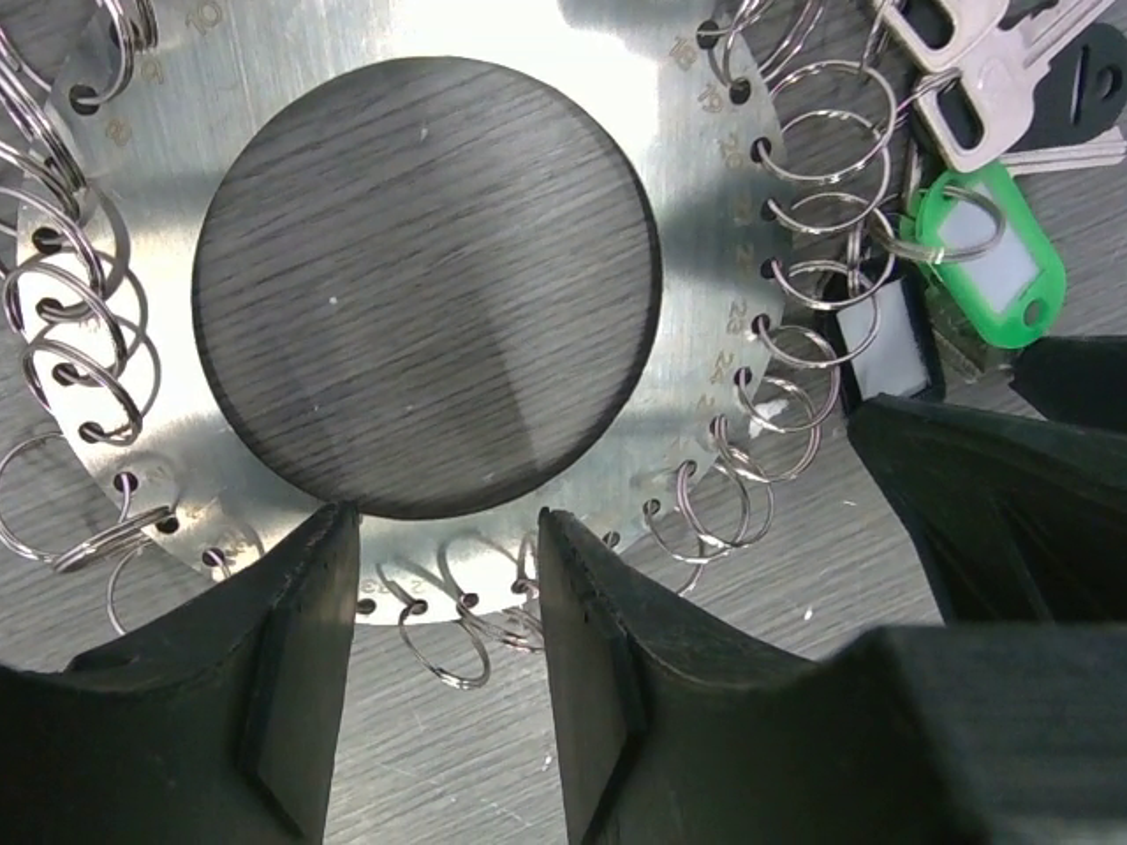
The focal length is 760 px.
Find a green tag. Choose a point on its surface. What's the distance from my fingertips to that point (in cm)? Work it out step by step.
Where the fingertips would meet: at (444, 518), depth ~ 14.9 cm
Green tag: at (1004, 286), depth ~ 15.9 cm
Ahead = object depth - fingertip depth = 15.9 - 14.9 = 1.0 cm
Right of the fingertips ~ 11.8 cm
Down from the fingertips ~ -4.8 cm
Distance = sqrt(ahead**2 + right**2 + down**2) = sqrt(1.0**2 + 11.8**2 + (-4.8)**2) = 12.8 cm
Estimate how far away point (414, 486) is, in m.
0.16
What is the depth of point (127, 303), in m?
0.13
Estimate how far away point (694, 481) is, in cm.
17.1
